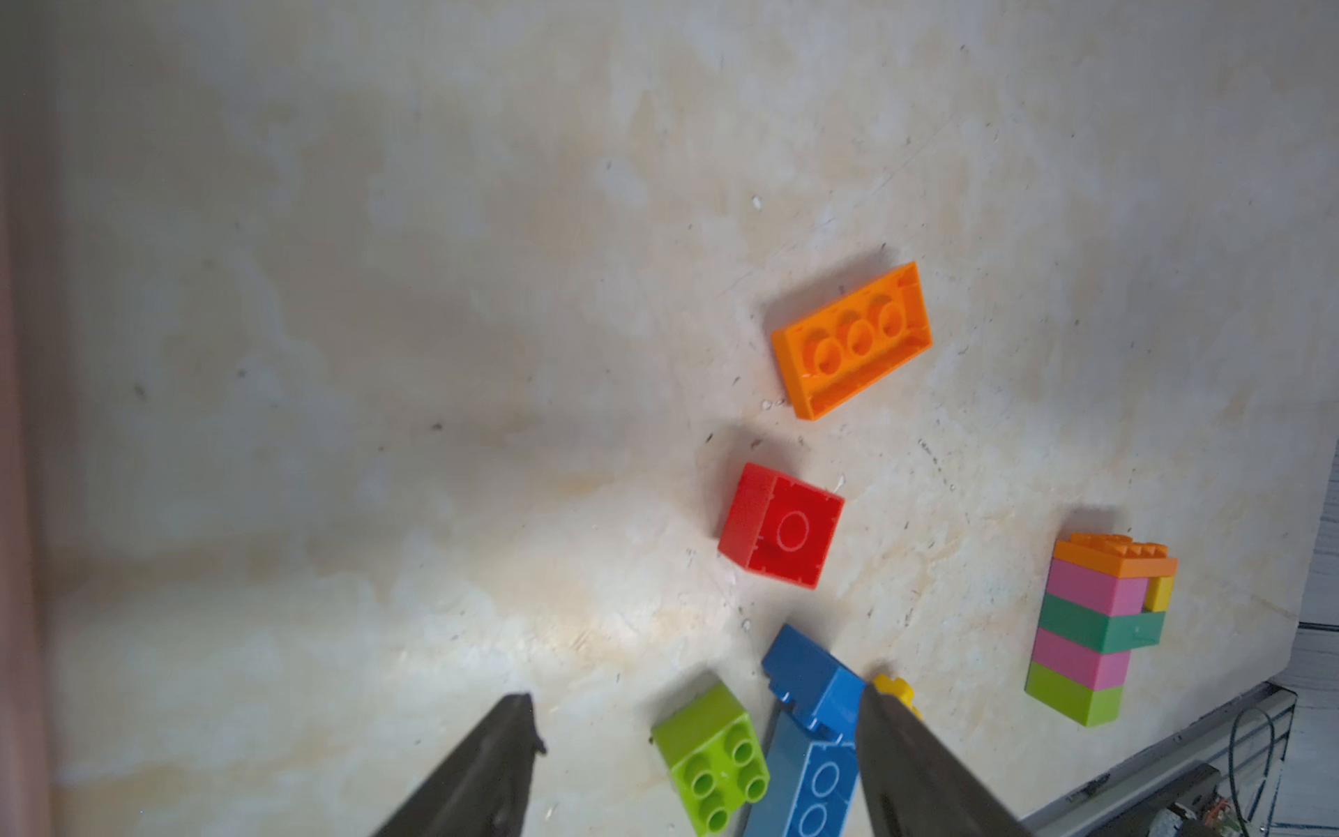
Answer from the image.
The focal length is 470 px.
Let's figure out how wide the orange top brick @ x=858, y=338 is. Tell me briefly. Something like 3.1 cm.
Please estimate how far the blue brick @ x=816, y=684 lies from the lime square plastic brick @ x=704, y=739. Tell me briefly. Roughly 4.2 cm in a straight line.
